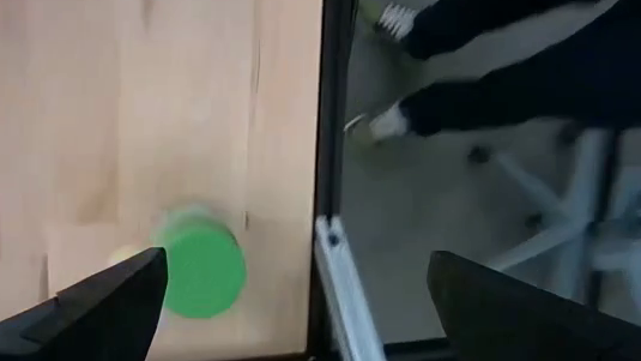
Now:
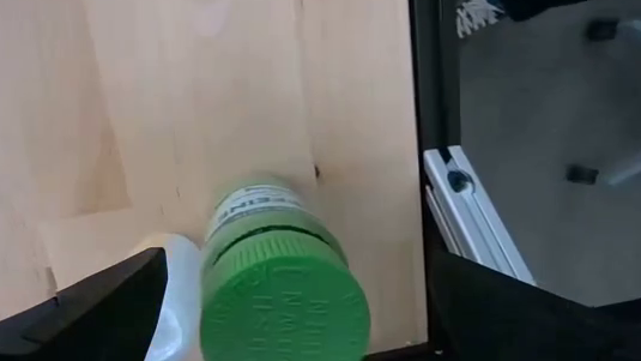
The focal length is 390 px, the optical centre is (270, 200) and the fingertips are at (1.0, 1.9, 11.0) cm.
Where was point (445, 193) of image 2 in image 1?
[324, 246]
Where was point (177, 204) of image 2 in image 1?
[151, 227]
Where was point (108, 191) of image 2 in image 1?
[104, 209]
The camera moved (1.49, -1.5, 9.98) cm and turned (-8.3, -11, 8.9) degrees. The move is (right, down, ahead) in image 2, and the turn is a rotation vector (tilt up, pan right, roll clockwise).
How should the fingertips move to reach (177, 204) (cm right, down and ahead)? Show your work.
Match in image 1: (151, 227)
Lens distortion: small
Corrected for the turn = (151, 227) rotated by (8.3, 11, -8.9) degrees = (230, 182)
Parallax in x = 230 - 177 = 53 px
Pixels from centre = 230 - 270 = -40 px
Depth = (focal length * move right - pixels from centre * move ahead) / parallax = (390 * 1.49 - (-40) * 9.98) / 53 = (581.1 - (-399.2)) / 53 = 980.3 / 53 = 18.5 cm
Right of the camera = (x - centre x) * depth / focal length = (177 - 270) * 18.5 / 390 = -4.4 cm
Down from the camera = (y - centre y) * depth / focal length = (204 - 200) * 18.5 / 390 = 0.2 cm
From the fingertips = (right, down, depth) - fingertips = (-4.4, 0.2, 18.5) - (1.0, 1.9, 11.0) = (-5.4, -1.7, 7.5) cm
Between the fingers? no
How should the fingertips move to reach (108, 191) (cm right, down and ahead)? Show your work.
Match in image 1: (104, 209)
Lens distortion: small
Corrected for the turn = (104, 209) rotated by (8.3, 11, -8.9) degrees = (185, 172)
Parallax in x = 185 - 108 = 77 px
Pixels from centre = 185 - 270 = -85 px
Depth = (focal length * move right - pixels from centre * move ahead) / parallax = (390 * 1.49 - (-85) * 9.98) / 77 = (581.1 - (-848.3)) / 77 = 1429.4 / 77 = 18.6 cm
Right of the camera = (x - centre x) * depth / focal length = (108 - 270) * 18.6 / 390 = -7.7 cm
Down from the camera = (y - centre y) * depth / focal length = (191 - 200) * 18.6 / 390 = -0.4 cm
From the fingertips = (right, down, depth) - fingertips = (-7.7, -0.4, 18.6) - (1.0, 1.9, 11.0) = (-8.7, -2.3, 7.6) cm
Between the fingers? no
